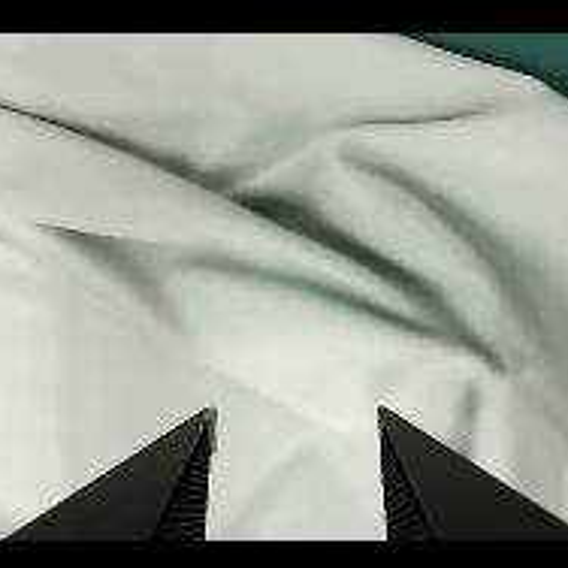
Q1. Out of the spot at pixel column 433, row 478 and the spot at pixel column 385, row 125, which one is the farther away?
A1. the spot at pixel column 385, row 125

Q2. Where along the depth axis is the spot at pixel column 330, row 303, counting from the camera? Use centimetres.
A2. 30.2 cm

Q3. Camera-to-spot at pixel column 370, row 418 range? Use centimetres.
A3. 31.2 cm

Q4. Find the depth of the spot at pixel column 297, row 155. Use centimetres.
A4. 29.9 cm

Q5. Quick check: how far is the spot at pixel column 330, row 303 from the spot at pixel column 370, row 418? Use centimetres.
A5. 5.6 cm

